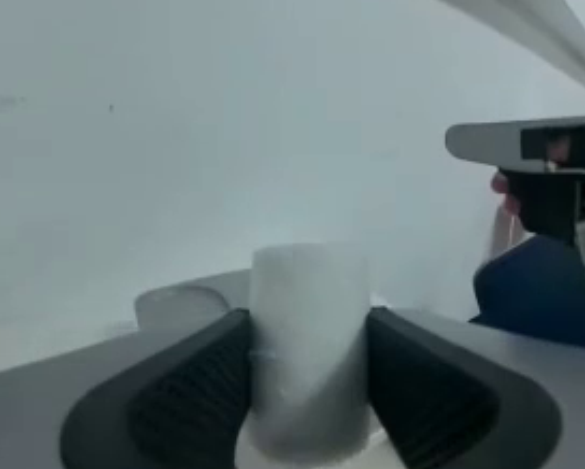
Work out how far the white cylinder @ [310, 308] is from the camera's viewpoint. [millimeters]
99 mm
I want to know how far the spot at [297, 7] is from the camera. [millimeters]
426 mm
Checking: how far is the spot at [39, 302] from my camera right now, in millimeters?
390 mm
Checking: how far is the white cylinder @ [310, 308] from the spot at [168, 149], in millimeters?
382 mm
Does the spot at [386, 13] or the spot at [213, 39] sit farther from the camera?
The spot at [386, 13]
